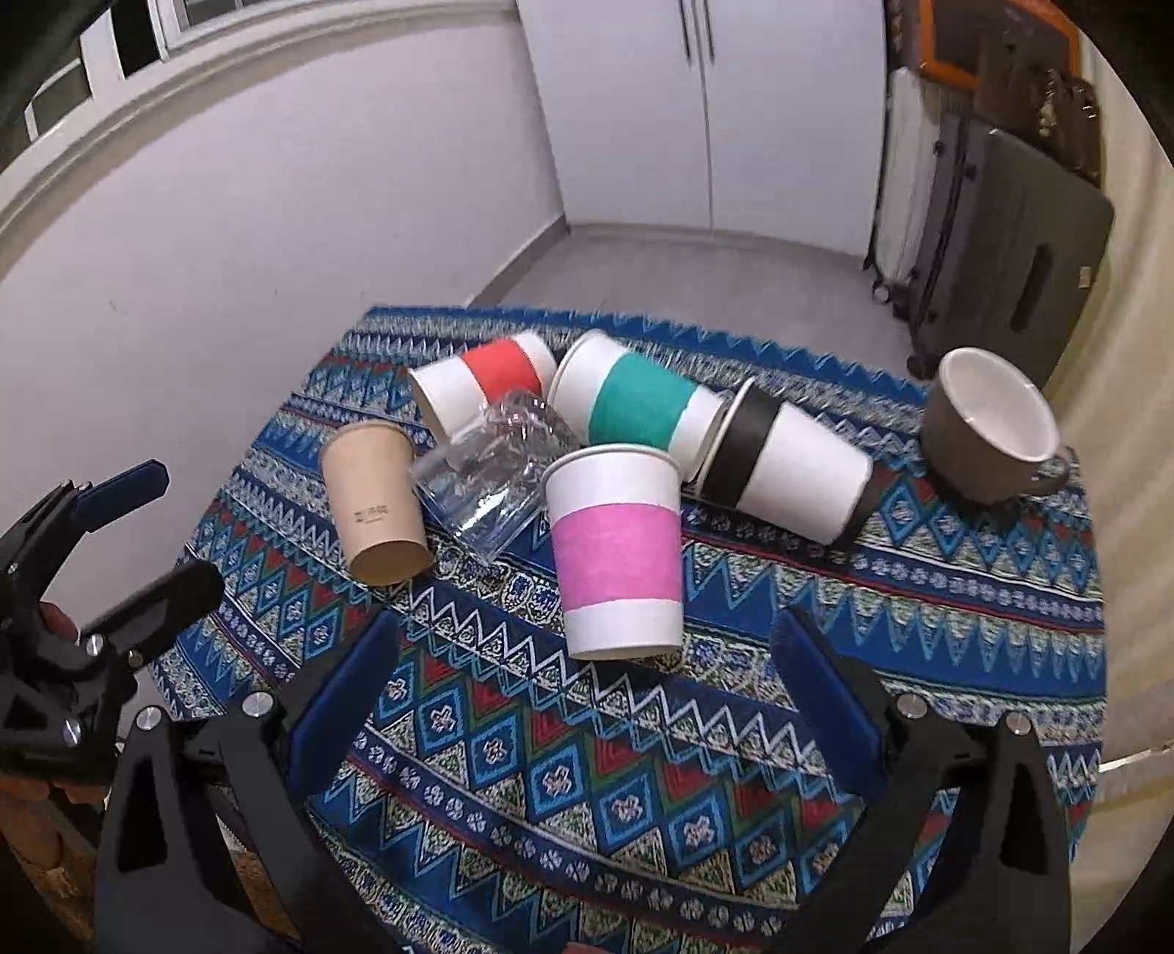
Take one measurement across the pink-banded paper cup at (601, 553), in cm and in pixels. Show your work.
True size ~ 6.0 cm
Edges: (555, 560), (681, 542)
Size in pixels = sqrt((681 - 555)**2 + (560 - 542)**2) = 127 px
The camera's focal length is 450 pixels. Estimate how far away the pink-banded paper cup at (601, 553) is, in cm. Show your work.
Depth = focal length * true size / size in pixels = 450 * 6.0 / 127 = 21.3 cm
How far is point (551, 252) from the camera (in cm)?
136.9
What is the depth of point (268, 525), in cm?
32.1
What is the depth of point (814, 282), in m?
1.07
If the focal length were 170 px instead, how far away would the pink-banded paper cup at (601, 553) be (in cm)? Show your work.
Depth = focal length * true size / size in pixels = 170 * 6.0 / 127 = 8.0 cm
